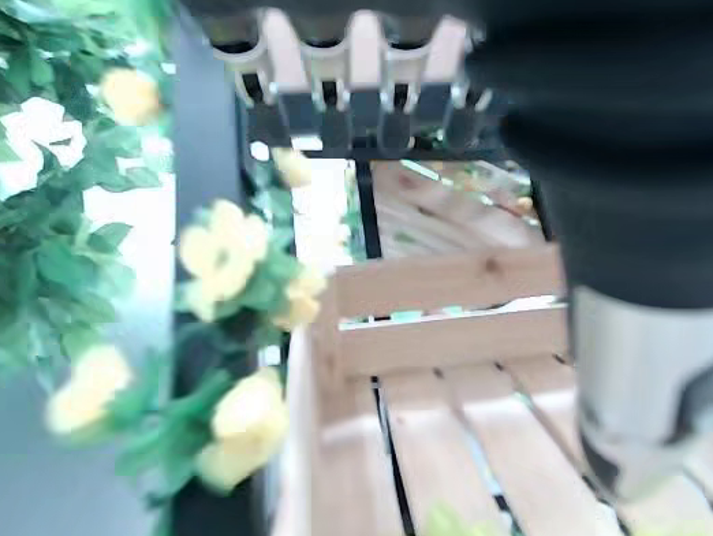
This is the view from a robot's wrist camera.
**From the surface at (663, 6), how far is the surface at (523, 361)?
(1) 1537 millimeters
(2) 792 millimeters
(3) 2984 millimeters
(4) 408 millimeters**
4

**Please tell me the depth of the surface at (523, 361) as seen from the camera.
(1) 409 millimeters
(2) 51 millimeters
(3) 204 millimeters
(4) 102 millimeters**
1

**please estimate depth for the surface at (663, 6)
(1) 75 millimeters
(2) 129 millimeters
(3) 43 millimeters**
3

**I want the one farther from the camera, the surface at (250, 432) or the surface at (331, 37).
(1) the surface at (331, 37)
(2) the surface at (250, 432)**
2

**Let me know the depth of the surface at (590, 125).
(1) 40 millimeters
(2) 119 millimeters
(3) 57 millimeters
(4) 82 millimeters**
3

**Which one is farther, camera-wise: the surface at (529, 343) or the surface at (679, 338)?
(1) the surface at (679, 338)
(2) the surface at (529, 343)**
2

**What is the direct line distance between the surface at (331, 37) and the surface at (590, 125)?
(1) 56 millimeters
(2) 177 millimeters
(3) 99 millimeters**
1

